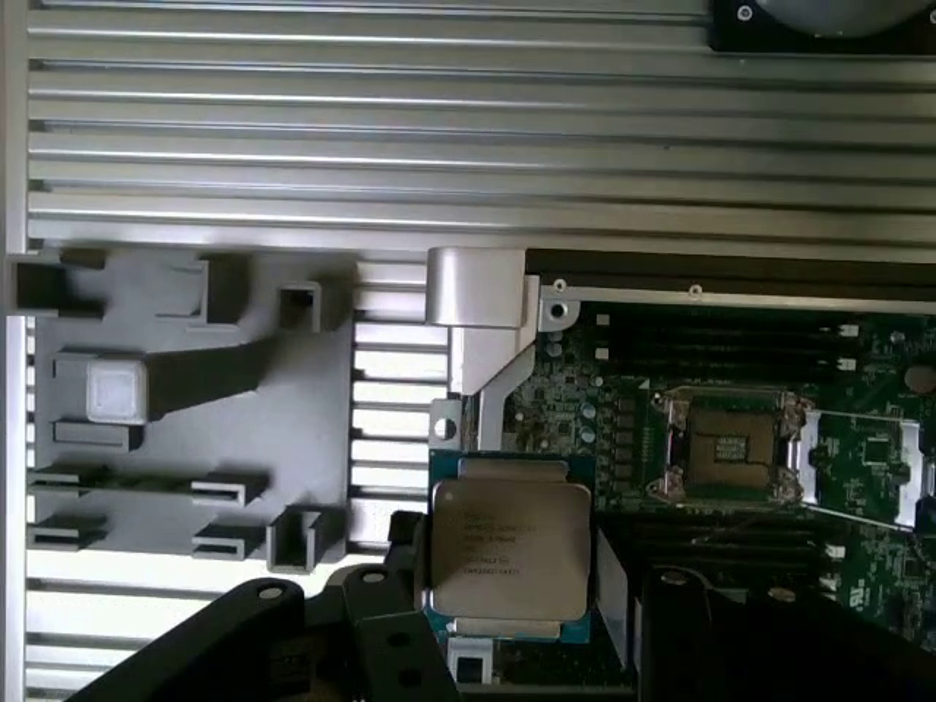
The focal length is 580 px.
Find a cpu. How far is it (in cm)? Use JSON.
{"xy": [509, 550], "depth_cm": 14.0}
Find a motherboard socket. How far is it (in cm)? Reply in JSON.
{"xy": [731, 445], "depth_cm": 35.9}
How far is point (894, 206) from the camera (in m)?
0.373
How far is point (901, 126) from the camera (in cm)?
37.1
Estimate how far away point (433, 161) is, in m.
0.379
